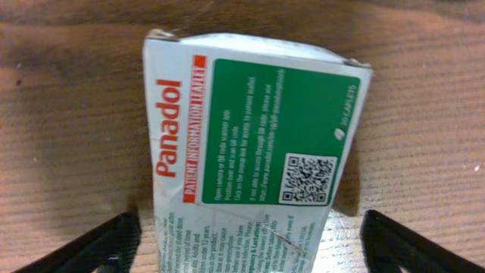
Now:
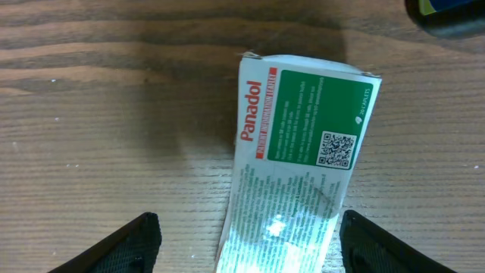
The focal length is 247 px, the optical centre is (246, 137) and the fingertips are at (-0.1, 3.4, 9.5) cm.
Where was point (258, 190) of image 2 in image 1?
[193, 248]
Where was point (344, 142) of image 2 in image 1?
[319, 167]
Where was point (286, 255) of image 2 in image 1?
out of view
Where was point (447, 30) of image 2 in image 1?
out of view
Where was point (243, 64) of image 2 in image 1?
[149, 52]
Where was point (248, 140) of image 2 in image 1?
[168, 176]
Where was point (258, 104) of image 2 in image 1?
[179, 117]
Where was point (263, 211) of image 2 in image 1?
out of view
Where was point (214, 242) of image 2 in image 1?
out of view
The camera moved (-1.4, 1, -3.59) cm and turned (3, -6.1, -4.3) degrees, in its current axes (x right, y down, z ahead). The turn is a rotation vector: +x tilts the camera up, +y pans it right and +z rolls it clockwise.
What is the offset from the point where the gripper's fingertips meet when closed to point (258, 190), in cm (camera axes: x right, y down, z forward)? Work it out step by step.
In image 1: (193, 248)
Lens distortion: small
Without the rotation = (193, 248) rotated by (-3, 6.1, 4.3) degrees = (210, 258)
Disparity in y = 258 − 190 = 68 px
Pixels from centre = 258 − 137 = 121 px
Depth = (focal length × move down − pixels from centre × move ahead) ÷ disparity = (247 × 1 − 121 × (-3.59)) ÷ 68 = (247 − (-434.39)) ÷ 68 = 681.39 ÷ 68 = 10.0 cm
Right of the camera = (x − centre x) × depth ÷ focal length = (258 − 246) × 10.0 ÷ 247 = 0.5 cm
Down from the camera = (y − centre y) × depth ÷ focal length = (190 − 137) × 10.0 ÷ 247 = 2.1 cm
Offset = (right, down, depth) − fingertips = (0.5, 2.1, 10.0) − (-0.1, 3.4, 9.5) = (0.6, -1.3, 0.5) cm
Would the fingertips close on that exact spot? maybe
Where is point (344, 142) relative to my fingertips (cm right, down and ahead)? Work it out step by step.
In image 1: (319, 167)
Lens distortion: small
Without the rotation = (319, 167) rotated by (-3, 6.1, 4.3) degrees = (346, 188)
Disparity in y = 188 − 142 = 46 px
Pixels from centre = 188 − 137 = 51 px
Depth = (focal length × move down − pixels from centre × move ahead) ÷ disparity = (247 × 1 − 51 × (-3.59)) ÷ 46 = (247 − (-183.09)) ÷ 46 = 430.09 ÷ 46 = 9.3 cm
Right of the camera = (x − centre x) × depth ÷ focal length = (344 − 246) × 9.3 ÷ 247 = 3.7 cm
Down from the camera = (y − centre y) × depth ÷ focal length = (142 − 137) × 9.3 ÷ 247 = 0.2 cm
Offset = (right, down, depth) − fingertips = (3.7, 0.2, 9.3) − (-0.1, 3.4, 9.5) = (3.8, -3.2, -0.2) cm
Would the fingertips close on that exact spot? no
